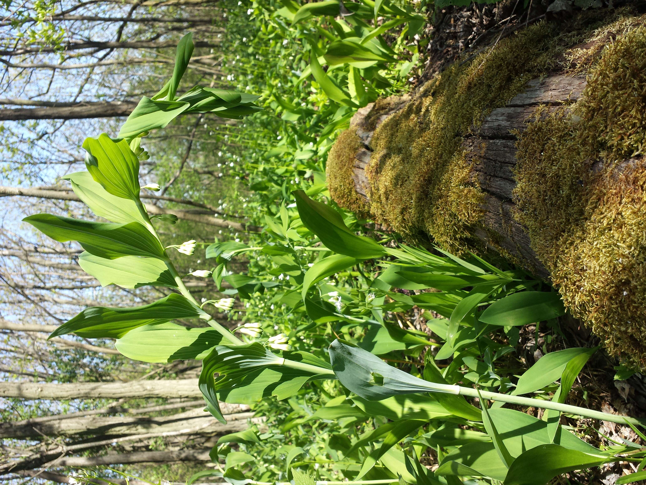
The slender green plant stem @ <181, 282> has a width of 0.5 cm.
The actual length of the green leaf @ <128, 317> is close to 10.2 cm.
